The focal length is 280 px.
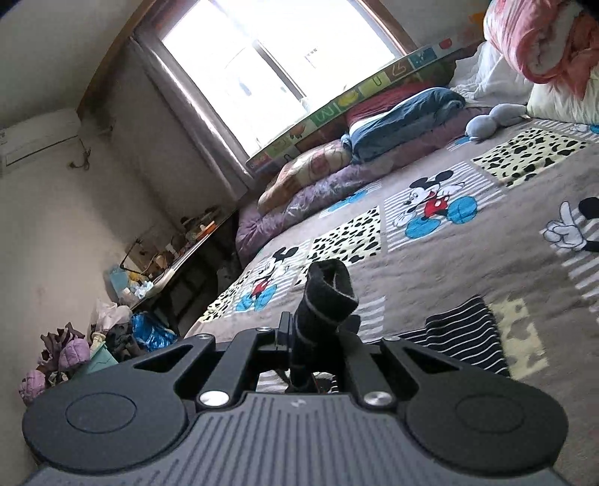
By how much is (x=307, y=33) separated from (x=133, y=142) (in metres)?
1.578

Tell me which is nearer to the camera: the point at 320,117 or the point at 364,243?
the point at 364,243

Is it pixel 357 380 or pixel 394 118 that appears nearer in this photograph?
pixel 357 380

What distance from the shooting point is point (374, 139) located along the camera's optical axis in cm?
109.0

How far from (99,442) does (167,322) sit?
1667mm

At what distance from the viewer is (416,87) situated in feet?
4.006

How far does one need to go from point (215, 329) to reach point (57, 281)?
132.5 centimetres

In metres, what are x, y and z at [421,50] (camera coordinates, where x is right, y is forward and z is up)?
(0.690, 1.123, 1.115)

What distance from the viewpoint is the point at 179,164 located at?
6.115 ft

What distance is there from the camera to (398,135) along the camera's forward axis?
104.6 centimetres

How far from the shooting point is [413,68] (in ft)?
3.933

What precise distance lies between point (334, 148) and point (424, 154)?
0.457 m

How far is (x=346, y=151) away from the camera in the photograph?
1.229m

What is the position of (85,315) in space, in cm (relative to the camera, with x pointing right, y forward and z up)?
(-134.1, 137.5, -40.0)

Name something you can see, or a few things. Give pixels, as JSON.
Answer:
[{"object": "window", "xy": [270, 56]}, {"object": "garment", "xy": [325, 295]}]

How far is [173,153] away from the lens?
1823 mm

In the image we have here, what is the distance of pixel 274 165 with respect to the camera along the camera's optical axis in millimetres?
1710

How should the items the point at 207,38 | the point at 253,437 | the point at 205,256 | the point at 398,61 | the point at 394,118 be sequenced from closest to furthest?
the point at 253,437
the point at 394,118
the point at 398,61
the point at 207,38
the point at 205,256
